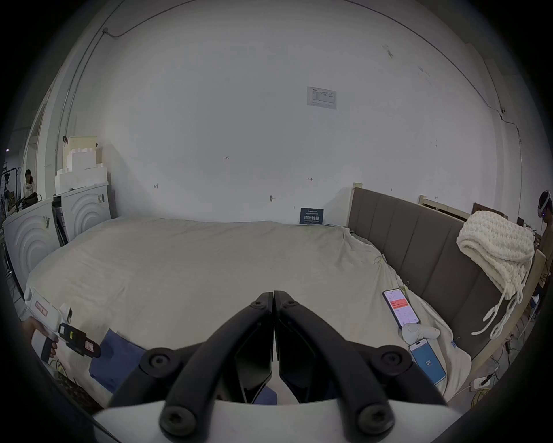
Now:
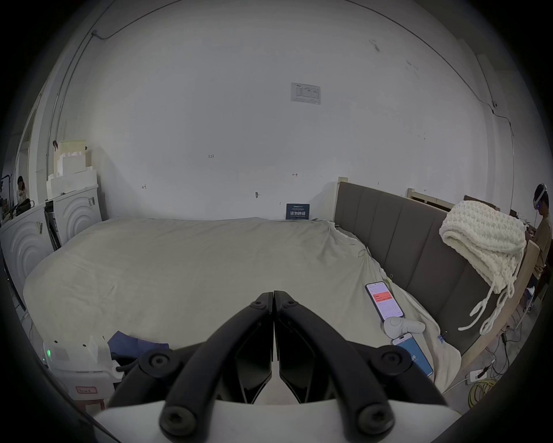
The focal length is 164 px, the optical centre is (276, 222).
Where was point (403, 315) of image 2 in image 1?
[419, 321]
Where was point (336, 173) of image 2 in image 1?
[350, 179]
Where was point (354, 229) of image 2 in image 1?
[369, 236]
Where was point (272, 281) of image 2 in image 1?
[292, 286]
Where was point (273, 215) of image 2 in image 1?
[287, 219]
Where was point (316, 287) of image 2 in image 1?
[335, 294]
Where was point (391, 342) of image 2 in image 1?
[407, 347]
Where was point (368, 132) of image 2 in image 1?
[382, 138]
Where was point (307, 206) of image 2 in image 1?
[321, 211]
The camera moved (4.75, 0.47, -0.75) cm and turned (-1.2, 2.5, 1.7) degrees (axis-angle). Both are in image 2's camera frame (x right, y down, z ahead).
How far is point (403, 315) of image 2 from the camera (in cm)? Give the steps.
Match in image 1: (419, 321)
Lens distortion: too large to triangulate
Estimated depth ~ 33.4 cm
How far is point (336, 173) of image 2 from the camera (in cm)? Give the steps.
Match in image 1: (350, 179)
Lens distortion: too large to triangulate
Estimated depth ~ 116.1 cm
